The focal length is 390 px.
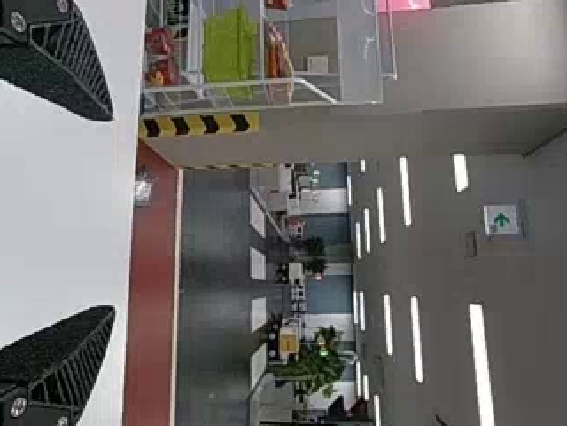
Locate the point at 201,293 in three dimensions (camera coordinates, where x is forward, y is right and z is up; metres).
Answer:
(3.861, -0.840, -0.815)

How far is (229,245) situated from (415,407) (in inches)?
169.90

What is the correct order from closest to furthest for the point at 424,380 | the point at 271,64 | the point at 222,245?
the point at 271,64, the point at 222,245, the point at 424,380

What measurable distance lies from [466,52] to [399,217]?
543.3cm

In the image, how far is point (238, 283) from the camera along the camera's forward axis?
563.5 centimetres

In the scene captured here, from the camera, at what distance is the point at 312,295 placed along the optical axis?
11.56 metres

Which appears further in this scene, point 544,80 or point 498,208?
point 498,208

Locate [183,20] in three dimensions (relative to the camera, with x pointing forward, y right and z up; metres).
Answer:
(2.214, -0.590, 1.129)

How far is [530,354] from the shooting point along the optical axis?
3.10 metres

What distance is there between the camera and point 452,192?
4.59m

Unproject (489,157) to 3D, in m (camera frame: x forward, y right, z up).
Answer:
(3.624, 1.896, 0.516)

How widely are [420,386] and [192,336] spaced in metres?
4.36

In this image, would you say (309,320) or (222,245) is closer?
(222,245)

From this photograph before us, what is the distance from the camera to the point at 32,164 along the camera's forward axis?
404mm

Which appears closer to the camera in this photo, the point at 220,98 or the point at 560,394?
the point at 220,98

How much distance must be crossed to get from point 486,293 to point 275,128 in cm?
278.7

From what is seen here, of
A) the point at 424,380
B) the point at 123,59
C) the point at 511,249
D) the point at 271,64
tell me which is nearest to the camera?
the point at 123,59

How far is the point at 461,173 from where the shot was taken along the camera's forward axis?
4206 mm

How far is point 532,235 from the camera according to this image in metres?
3.00

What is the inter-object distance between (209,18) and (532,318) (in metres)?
3.12

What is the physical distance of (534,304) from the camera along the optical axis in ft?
9.87

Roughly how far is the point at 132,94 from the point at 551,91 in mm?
2433

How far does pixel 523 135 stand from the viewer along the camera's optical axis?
104.24 inches
